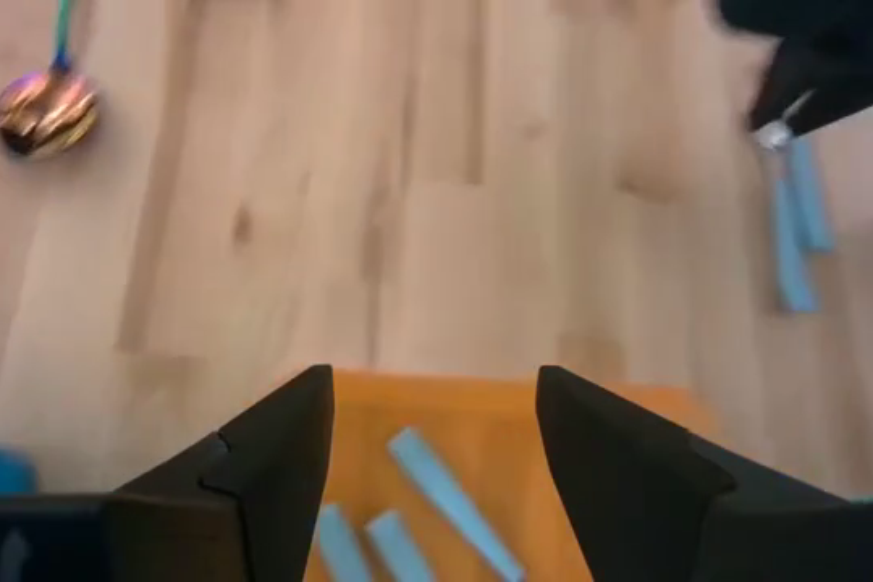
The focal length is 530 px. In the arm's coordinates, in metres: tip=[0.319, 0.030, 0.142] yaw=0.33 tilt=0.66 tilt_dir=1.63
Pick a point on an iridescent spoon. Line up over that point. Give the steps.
Iridescent spoon: pixel (46, 112)
Spot straight below the gripper: (349, 422)
Gap right in the image ≈ -0.146 m
Gap up in the image ≈ 0.136 m
Image right, in the arm's axes = (cos(yaw), sin(yaw)) = (cos(0.33), sin(0.33)) = (0.946, 0.324)
Image up, in the arm's axes = (-sin(yaw), cos(yaw)) = (-0.324, 0.946)
Move = gap right × image right + gap up × image up = -0.146 × (0.946, 0.324) + 0.136 × (-0.324, 0.946) = (-0.182, 0.081) m
Target = tip + move = (0.319, 0.030) + (-0.182, 0.081) = (0.137, 0.111) m
Length of the move = √((-0.182)² + 0.081²) = 0.199 m
Lined up to begin with (within 0.02 m)? 0.199 ≥ 0.02, so no
